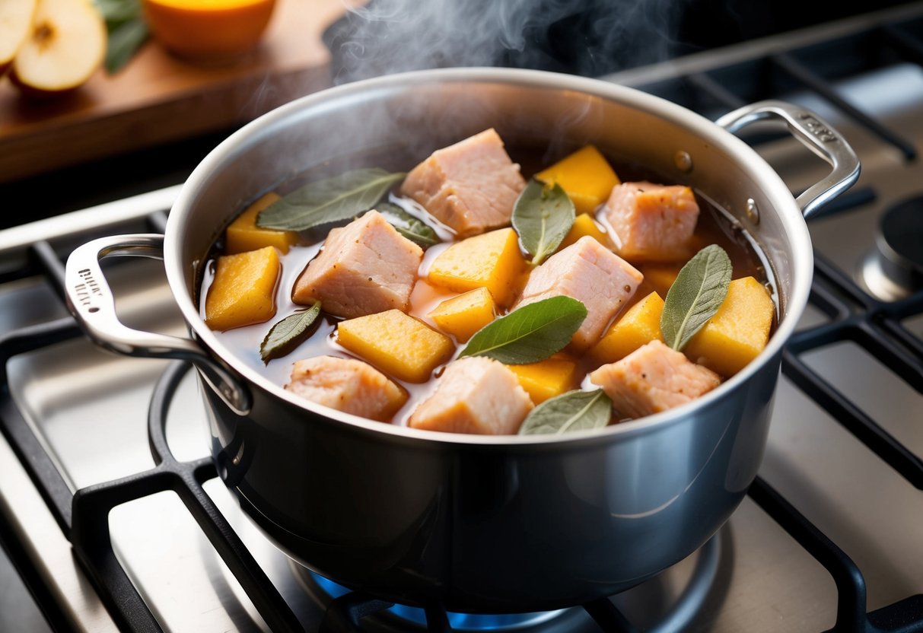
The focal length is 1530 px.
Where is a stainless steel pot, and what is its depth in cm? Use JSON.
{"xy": [459, 479], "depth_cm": 48.1}
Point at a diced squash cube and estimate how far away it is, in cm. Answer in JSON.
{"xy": [396, 344], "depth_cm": 57.3}
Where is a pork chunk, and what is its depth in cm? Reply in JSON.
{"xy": [361, 269], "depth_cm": 59.1}
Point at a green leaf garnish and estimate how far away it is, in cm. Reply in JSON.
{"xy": [329, 200], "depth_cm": 65.4}
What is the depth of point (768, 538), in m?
0.589
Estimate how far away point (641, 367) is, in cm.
53.1
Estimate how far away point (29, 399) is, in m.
0.654
